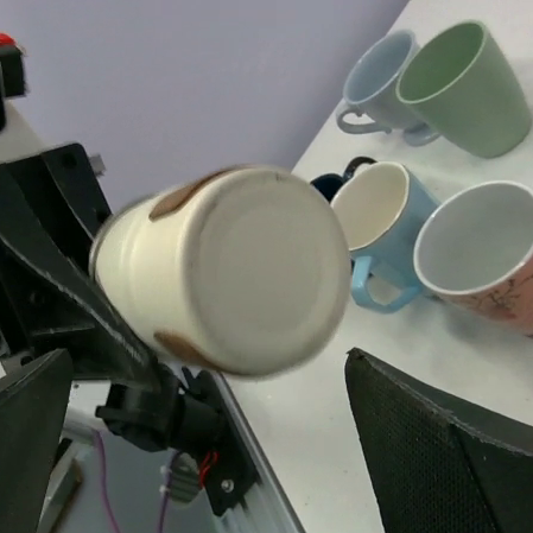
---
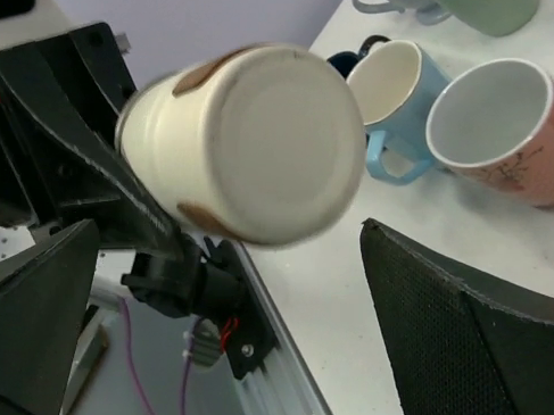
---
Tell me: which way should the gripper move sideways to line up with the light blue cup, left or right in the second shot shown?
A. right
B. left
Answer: A. right
